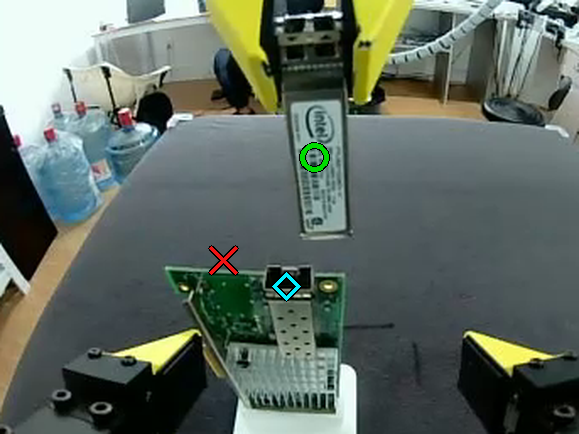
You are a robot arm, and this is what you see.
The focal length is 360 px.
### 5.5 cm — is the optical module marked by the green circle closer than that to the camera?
no

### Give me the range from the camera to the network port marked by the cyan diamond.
11.5 cm

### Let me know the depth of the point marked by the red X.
33.2 cm

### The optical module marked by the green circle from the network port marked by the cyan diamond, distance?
4.2 cm

